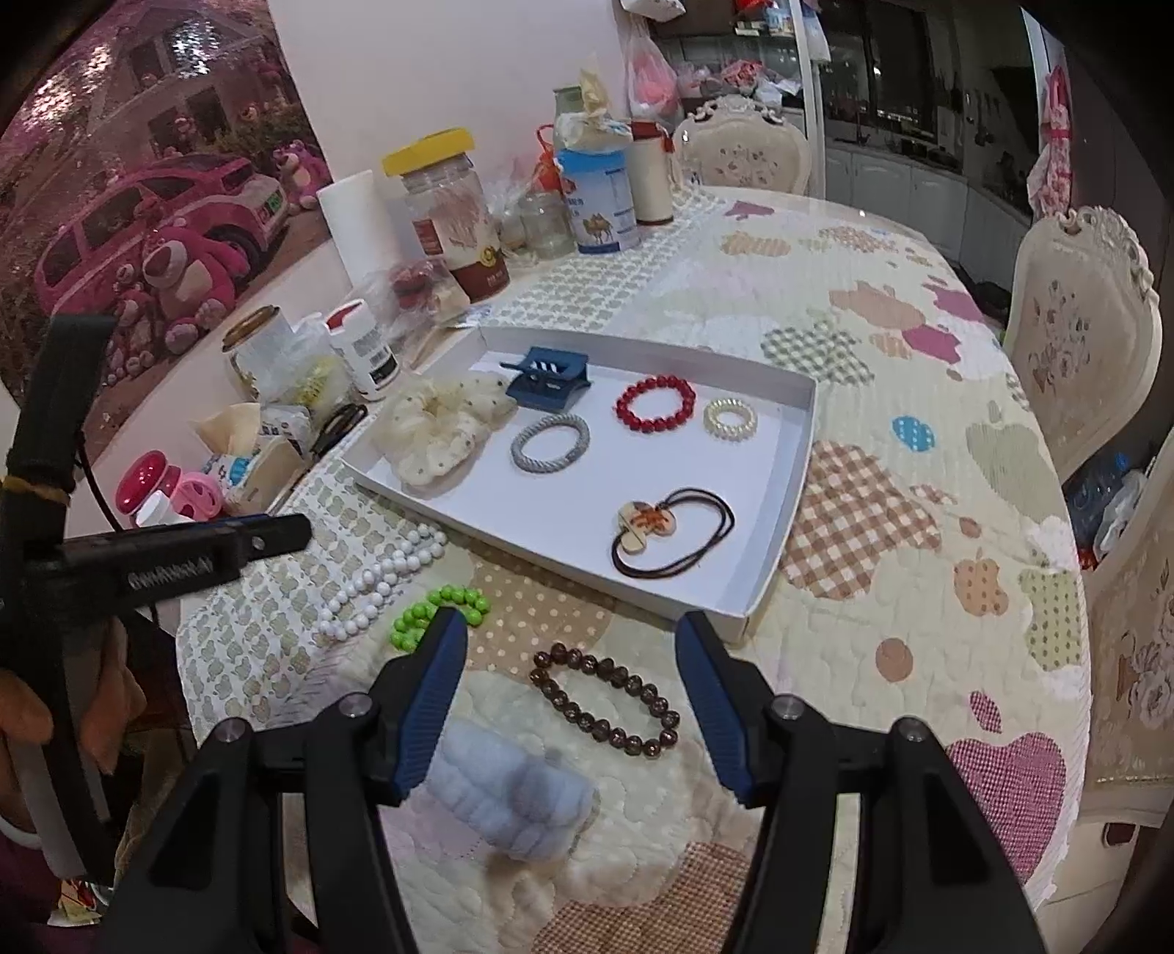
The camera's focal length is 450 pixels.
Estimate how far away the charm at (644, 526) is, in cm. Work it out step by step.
Actual span ≈ 3.4 cm
Opposite edges: (620, 528), (675, 525)
Span in pixels = sqrt((675 - 620)^2 + (528 - 525)^2) = 55 px
Depth = focal length * actual span / span in pixels = 450 * 3.4 / 55 = 27.8 cm
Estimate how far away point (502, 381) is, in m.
0.386
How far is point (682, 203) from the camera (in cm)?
72.4
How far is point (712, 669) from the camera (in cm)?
9.0
